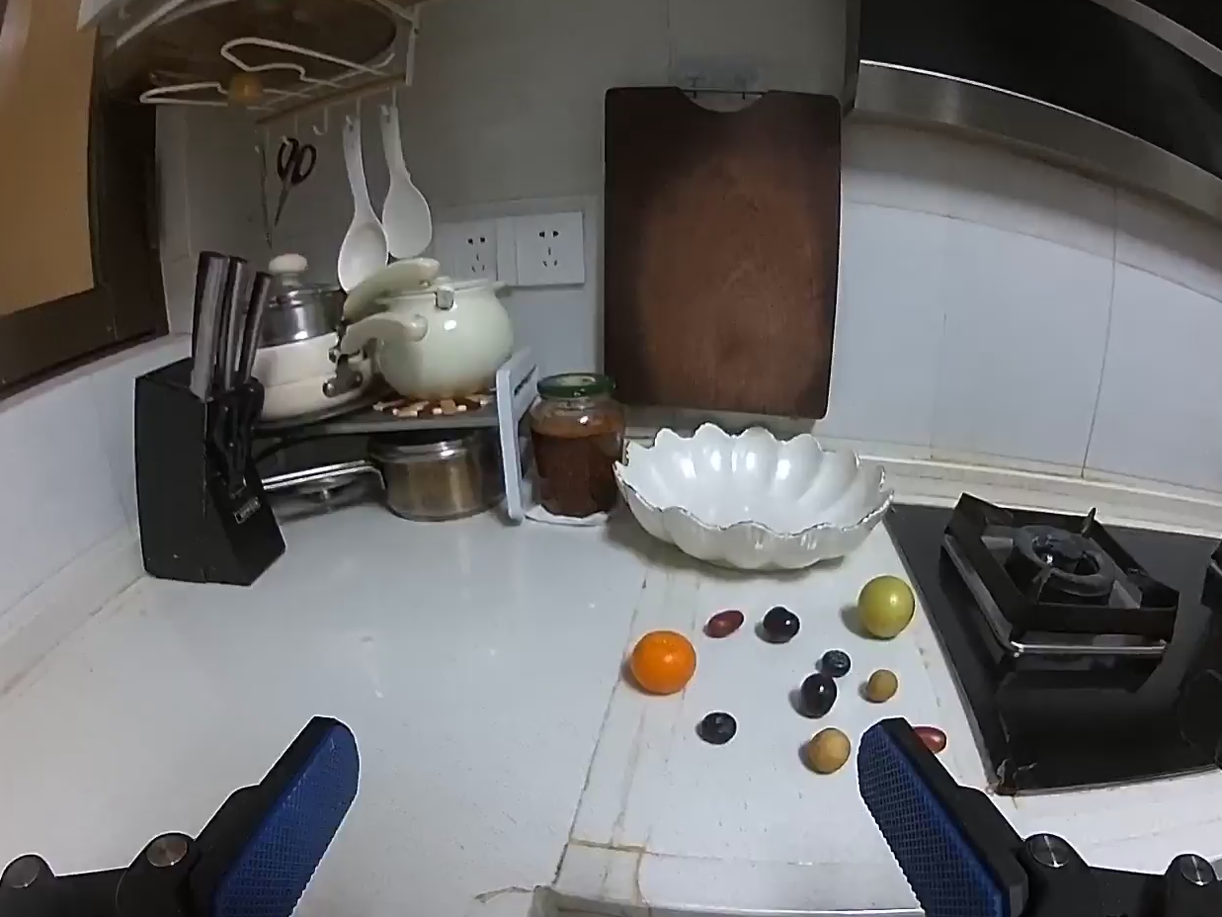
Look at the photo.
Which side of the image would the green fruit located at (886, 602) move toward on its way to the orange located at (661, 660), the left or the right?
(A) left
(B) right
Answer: (A) left
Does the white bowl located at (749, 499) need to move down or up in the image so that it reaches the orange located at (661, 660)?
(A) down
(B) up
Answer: (A) down
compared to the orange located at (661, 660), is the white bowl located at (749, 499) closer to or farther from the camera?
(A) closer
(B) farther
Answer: (B) farther
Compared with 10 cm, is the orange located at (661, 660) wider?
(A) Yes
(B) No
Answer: (B) No
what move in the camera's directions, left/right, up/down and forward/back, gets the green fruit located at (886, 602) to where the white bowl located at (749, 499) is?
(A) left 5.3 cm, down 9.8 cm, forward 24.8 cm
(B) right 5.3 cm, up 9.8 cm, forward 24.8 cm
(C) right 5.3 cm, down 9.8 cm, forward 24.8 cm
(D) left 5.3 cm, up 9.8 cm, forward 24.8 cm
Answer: (D) left 5.3 cm, up 9.8 cm, forward 24.8 cm
